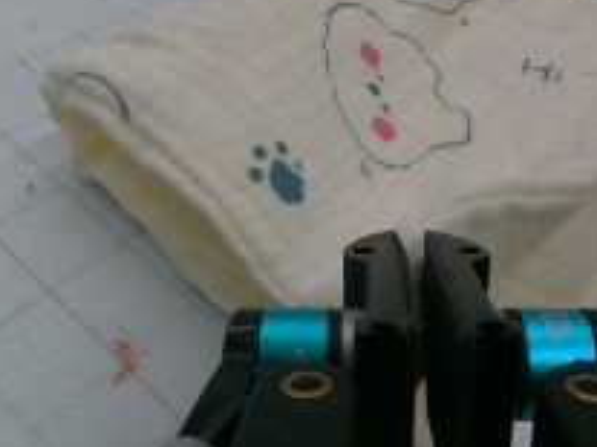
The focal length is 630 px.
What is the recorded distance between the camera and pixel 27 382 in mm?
124

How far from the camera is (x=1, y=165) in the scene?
161 mm

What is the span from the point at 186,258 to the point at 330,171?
0.145 feet

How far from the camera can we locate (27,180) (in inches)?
6.24

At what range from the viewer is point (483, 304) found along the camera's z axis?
0.080 meters

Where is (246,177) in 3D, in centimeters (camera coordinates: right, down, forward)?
(-1.1, -1.0, 13.4)

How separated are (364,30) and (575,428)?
0.501 ft

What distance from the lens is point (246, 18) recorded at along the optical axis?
0.570 ft

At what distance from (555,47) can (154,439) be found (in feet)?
0.570

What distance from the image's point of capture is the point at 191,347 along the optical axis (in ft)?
0.431

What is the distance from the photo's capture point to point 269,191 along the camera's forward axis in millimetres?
137

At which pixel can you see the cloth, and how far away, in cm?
[387,70], 18.6 cm

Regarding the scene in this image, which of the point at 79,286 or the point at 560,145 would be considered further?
the point at 560,145

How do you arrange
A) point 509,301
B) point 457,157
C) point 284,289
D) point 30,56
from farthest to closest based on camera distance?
point 30,56, point 457,157, point 509,301, point 284,289

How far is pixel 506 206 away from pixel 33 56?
141 millimetres

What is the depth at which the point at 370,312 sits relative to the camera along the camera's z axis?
0.079m

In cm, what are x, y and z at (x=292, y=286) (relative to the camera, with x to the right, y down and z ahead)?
(-0.1, 1.2, 12.0)

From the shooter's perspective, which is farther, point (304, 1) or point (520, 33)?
point (520, 33)
